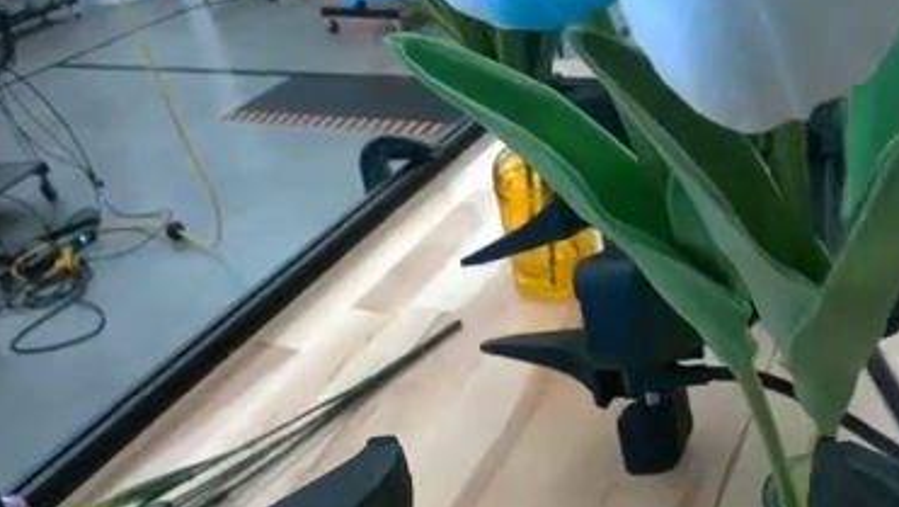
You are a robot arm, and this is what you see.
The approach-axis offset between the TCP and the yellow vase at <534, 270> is 43.6cm.
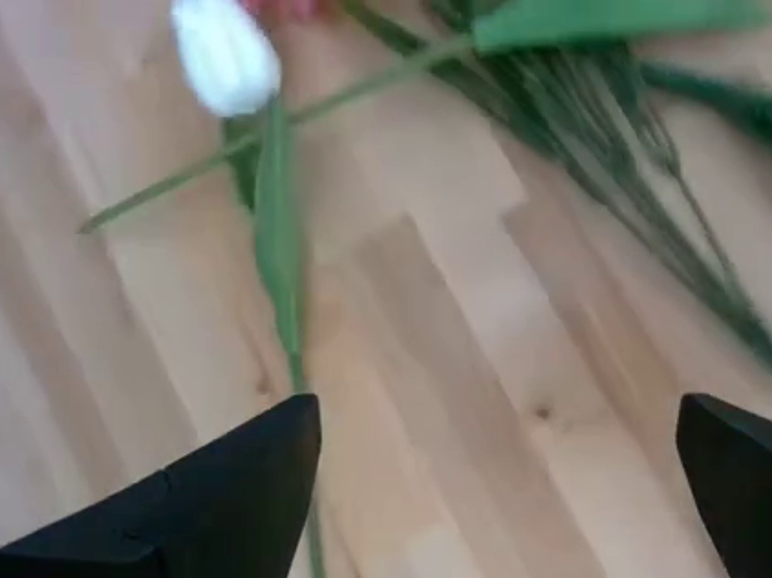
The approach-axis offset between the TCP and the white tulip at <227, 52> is 15.4cm.
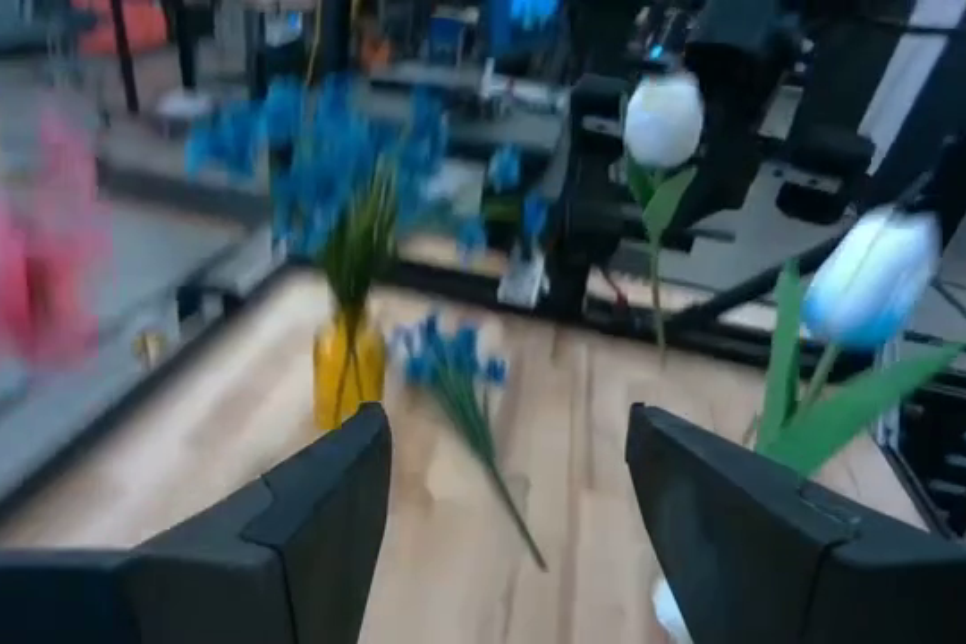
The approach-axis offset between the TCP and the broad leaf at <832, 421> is 8.2cm.
